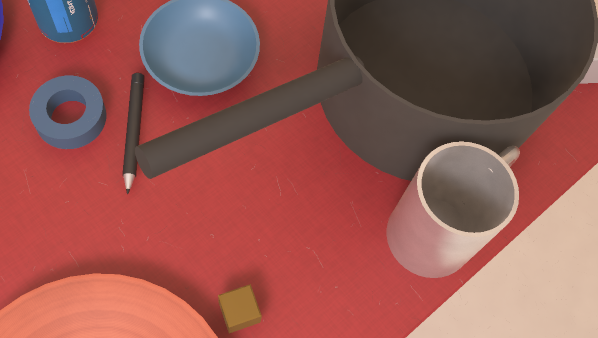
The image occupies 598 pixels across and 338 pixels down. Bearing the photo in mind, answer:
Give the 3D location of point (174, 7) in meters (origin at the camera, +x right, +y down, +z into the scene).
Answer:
(-0.110, -0.142, 0.626)

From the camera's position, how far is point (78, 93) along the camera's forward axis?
1.924ft

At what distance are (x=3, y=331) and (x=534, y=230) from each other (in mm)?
1140

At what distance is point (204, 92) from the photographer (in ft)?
1.94

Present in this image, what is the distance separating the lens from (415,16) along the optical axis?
663 mm

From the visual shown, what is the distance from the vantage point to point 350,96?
0.54 metres

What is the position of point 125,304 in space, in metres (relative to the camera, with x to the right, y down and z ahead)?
(-0.127, 0.099, 0.523)

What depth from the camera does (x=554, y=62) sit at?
1.969ft

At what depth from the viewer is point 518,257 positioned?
1.40 metres

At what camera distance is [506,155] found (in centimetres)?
51.5

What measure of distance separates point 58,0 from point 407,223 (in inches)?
12.77

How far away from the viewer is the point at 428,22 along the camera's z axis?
2.169 feet
